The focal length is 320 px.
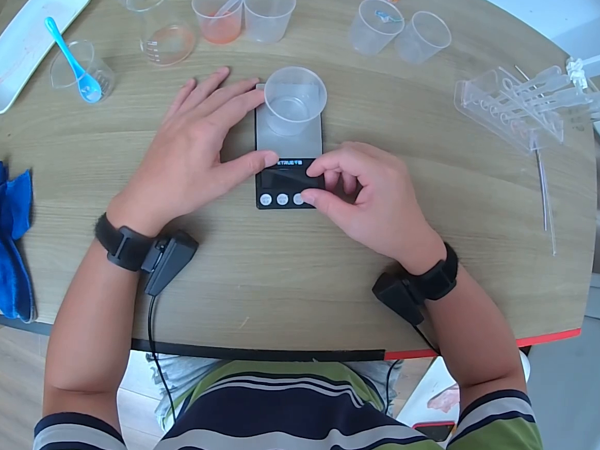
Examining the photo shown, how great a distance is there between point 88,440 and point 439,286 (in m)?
0.38

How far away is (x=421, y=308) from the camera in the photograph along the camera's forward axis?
0.35 meters

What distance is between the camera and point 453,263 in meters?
0.31

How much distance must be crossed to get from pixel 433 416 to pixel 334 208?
73.4 centimetres

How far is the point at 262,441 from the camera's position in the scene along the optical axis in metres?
0.25

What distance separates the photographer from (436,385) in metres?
0.69

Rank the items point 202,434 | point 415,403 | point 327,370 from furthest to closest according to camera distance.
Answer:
1. point 415,403
2. point 327,370
3. point 202,434

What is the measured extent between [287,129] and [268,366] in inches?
11.58

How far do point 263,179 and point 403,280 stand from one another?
0.18 m

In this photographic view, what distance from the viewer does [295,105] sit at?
0.32 meters

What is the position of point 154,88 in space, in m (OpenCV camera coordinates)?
(-0.162, -0.162, 0.314)

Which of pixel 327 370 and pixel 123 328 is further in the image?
pixel 327 370

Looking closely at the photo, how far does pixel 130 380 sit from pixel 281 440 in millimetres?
1030

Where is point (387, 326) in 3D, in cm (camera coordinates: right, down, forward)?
(10.8, 12.2, 36.3)

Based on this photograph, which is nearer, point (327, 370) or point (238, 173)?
point (238, 173)

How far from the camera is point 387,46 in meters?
0.35

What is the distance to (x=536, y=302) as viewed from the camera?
1.309 feet

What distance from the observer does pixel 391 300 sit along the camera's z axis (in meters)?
0.33

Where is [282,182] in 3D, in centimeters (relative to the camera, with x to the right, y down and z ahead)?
(-1.7, -4.4, 32.3)

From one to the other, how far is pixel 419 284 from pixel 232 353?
0.737ft

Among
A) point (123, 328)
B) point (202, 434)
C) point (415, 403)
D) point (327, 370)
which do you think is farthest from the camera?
point (415, 403)

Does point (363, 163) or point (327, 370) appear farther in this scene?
point (327, 370)

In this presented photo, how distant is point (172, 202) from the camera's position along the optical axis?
0.26 m
